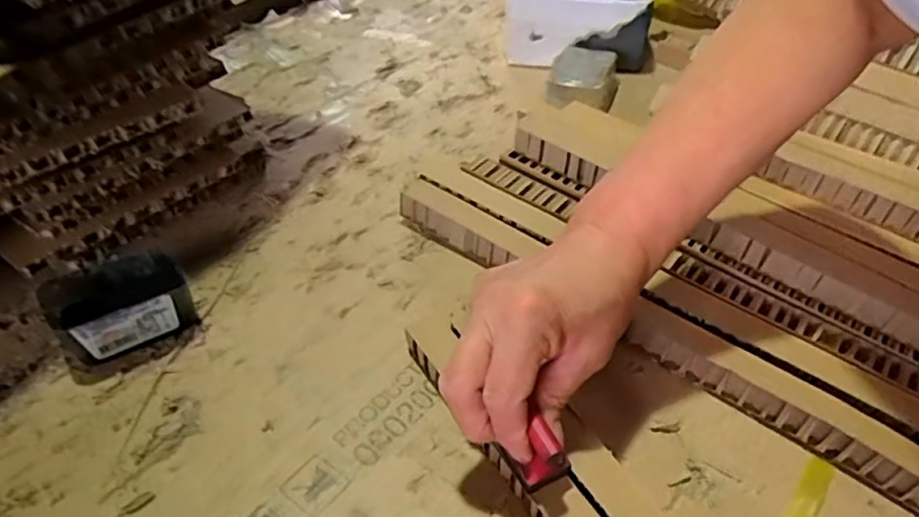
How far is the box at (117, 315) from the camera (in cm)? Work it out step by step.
Opposite edges: (51, 329), (186, 281)
True span ~ 9.5 cm
Span in the image = sqrt((186 - 51)**2 + (329 - 281)**2) = 143 px
Focal length ~ 630 px
Distance from the camera = focal length * true span / span in the image = 630 * 9.5 / 143 = 41.9 cm
